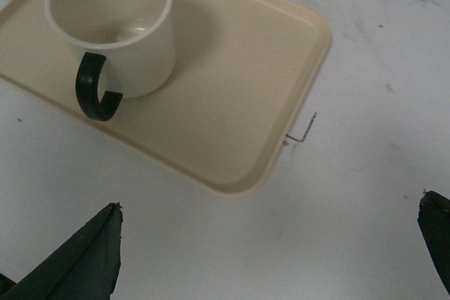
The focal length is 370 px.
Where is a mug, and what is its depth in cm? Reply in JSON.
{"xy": [108, 0], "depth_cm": 32.1}
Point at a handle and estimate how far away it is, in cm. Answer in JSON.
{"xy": [98, 110], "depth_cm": 28.1}
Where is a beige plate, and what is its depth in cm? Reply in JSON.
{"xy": [252, 48], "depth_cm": 37.5}
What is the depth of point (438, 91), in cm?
37.2
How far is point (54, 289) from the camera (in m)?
0.068
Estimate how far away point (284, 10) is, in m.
0.396
